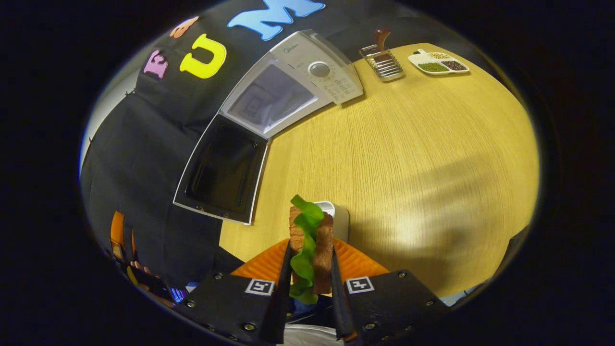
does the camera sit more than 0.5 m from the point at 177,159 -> yes
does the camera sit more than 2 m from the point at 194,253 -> no
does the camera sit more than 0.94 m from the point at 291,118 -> no
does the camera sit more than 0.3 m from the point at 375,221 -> no
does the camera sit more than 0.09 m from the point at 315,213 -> yes
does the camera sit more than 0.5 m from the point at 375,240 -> no
